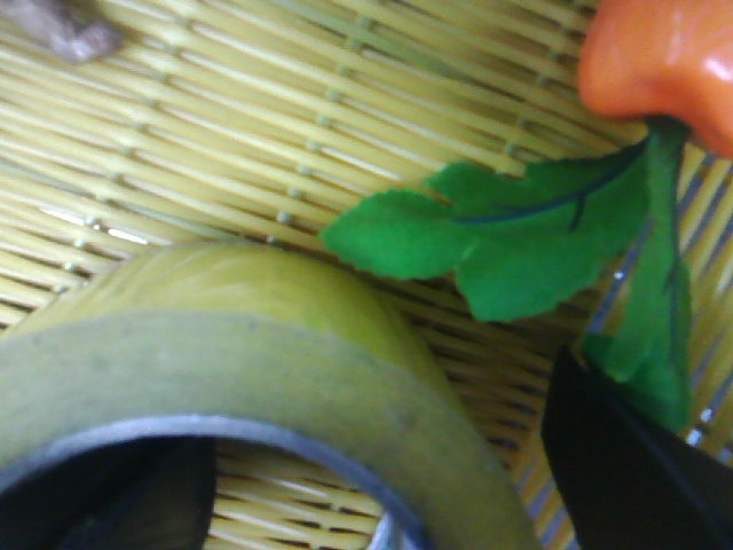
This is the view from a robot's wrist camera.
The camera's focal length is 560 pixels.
Seen from the camera, which is farther off, the spot at pixel (531,429) or the spot at pixel (269,254)?
Options: the spot at pixel (269,254) | the spot at pixel (531,429)
-> the spot at pixel (531,429)
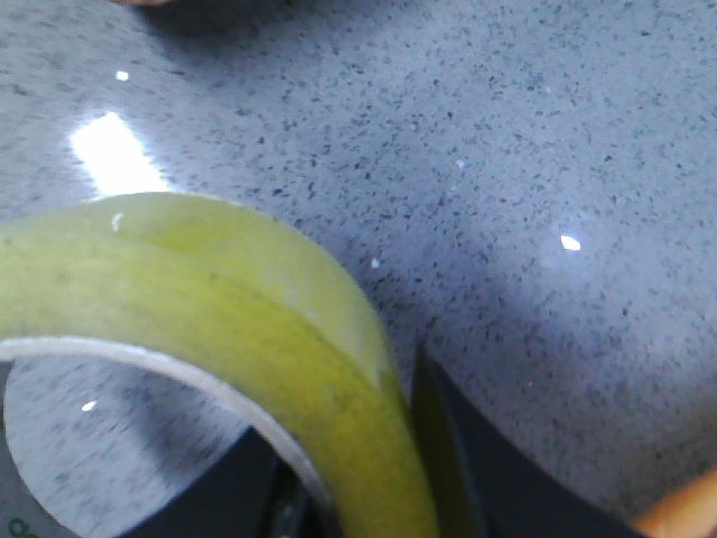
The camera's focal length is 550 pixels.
Seen from the camera, which is farther off, the spot at pixel (331,339) or the spot at pixel (208,194)?
Options: the spot at pixel (208,194) | the spot at pixel (331,339)
-> the spot at pixel (208,194)
